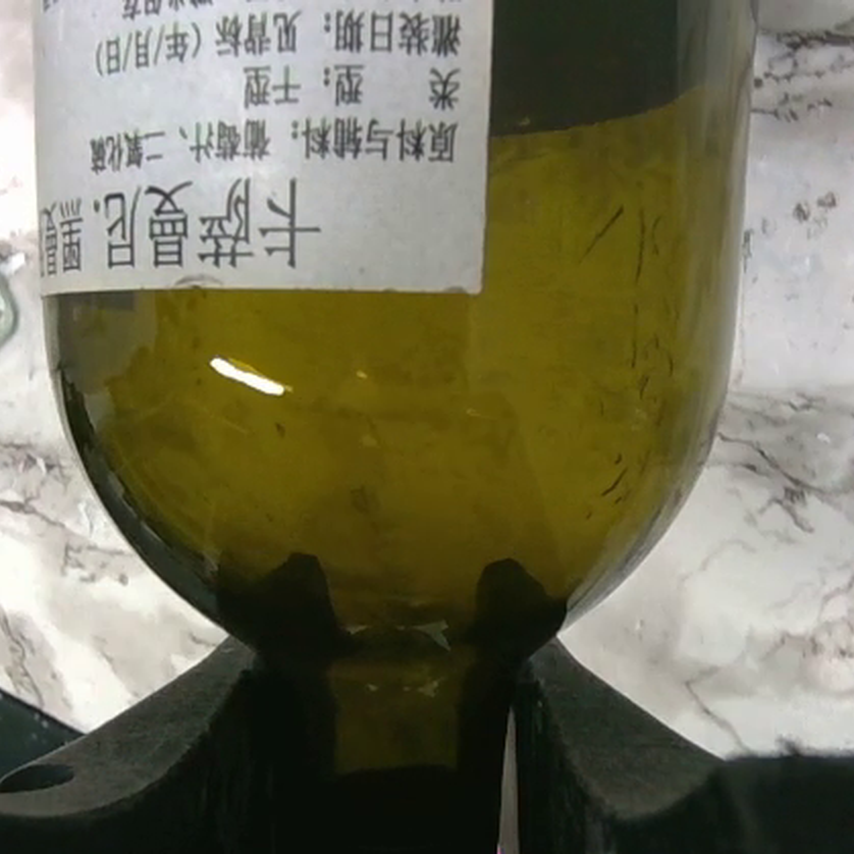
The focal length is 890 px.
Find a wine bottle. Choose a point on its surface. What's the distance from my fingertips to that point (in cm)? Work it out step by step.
Where the fingertips would meet: at (405, 607), depth ~ 14.9 cm
Wine bottle: at (392, 388), depth ~ 8.4 cm
Forward = object depth - fingertip depth = 8.4 - 14.9 = -6.5 cm
Right of the fingertips ~ 0.1 cm
Down from the fingertips ~ -2.9 cm
Straight-line distance = sqrt(forward**2 + right**2 + down**2) = sqrt((-6.5)**2 + 0.1**2 + (-2.9)**2) = 7.1 cm
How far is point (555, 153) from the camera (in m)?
0.08
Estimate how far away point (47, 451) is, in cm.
33.5
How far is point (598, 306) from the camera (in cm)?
8.8
